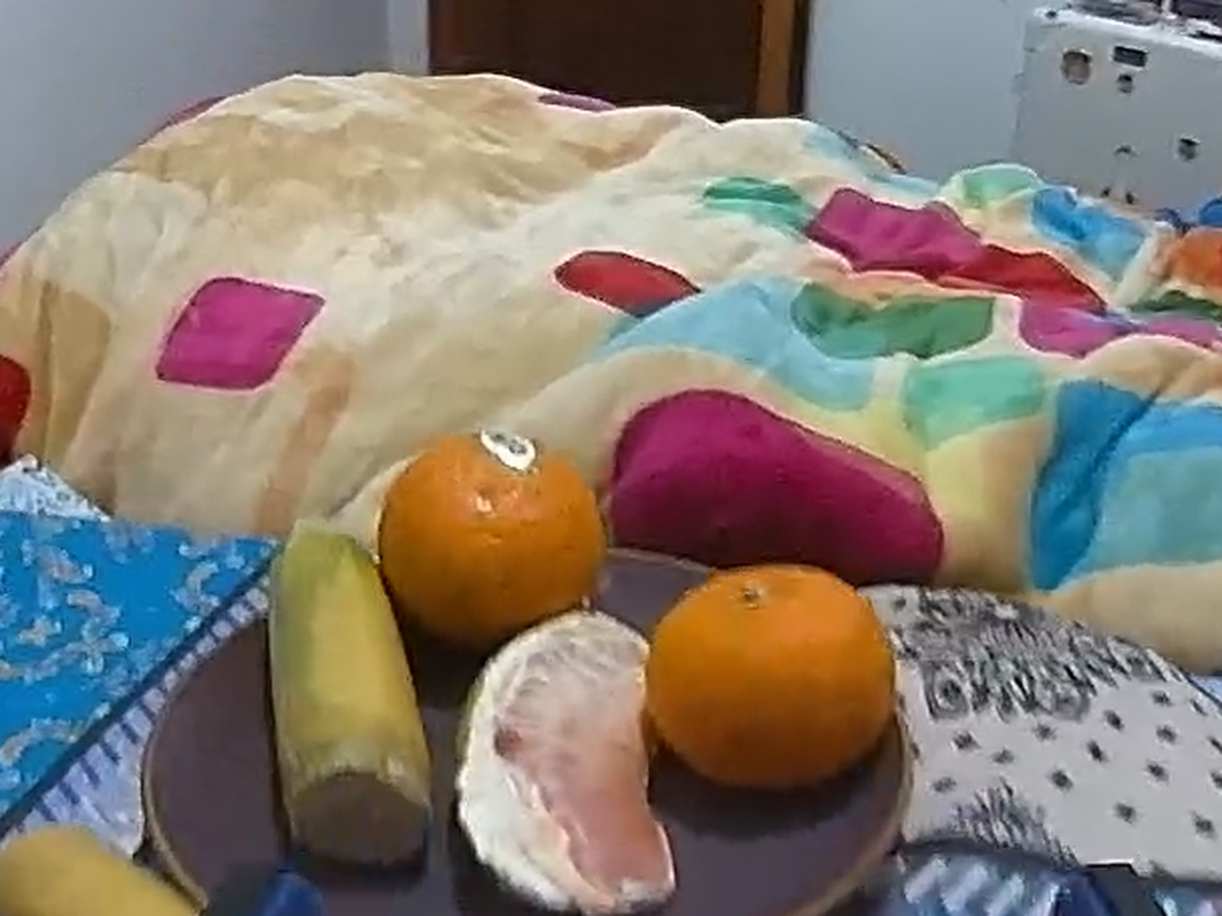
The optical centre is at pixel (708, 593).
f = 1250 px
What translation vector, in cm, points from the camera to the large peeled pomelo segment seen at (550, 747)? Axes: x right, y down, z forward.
(-3.1, 4.1, 29.9)
